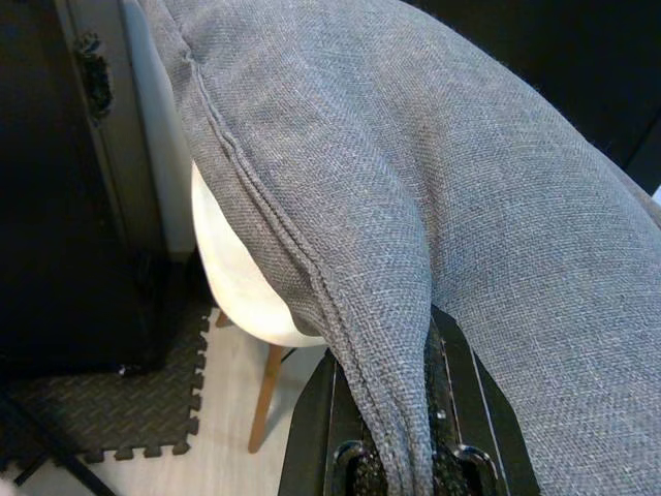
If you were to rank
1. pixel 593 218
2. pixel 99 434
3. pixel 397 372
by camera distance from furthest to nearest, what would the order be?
pixel 99 434, pixel 593 218, pixel 397 372

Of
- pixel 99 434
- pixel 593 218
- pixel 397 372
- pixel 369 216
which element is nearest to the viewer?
pixel 397 372

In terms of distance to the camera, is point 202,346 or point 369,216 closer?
point 369,216

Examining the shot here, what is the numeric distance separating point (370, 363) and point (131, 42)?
0.94 metres

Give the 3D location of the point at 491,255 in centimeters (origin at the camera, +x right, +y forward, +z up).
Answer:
(4.1, 11.1, -0.3)

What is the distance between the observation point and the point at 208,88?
13.2 centimetres

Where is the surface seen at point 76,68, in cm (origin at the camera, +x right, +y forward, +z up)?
(-31.9, 51.6, 21.6)

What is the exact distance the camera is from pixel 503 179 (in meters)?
0.12

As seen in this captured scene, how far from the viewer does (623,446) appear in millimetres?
82

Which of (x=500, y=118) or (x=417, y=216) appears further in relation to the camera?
(x=500, y=118)

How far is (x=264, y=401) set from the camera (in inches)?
30.88

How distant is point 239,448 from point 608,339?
0.87m

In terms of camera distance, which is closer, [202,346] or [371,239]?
[371,239]

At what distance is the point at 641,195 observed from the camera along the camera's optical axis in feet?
0.43

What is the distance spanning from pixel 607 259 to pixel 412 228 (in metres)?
0.06

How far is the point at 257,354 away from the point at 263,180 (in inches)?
38.08

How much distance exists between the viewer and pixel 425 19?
0.15m

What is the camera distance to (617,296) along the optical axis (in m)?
0.10

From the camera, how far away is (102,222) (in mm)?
658

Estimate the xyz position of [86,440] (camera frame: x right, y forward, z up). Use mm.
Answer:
(-481, 803, -378)

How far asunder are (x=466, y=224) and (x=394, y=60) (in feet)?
0.20

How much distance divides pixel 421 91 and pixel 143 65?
879mm

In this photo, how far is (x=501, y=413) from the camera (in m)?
0.07
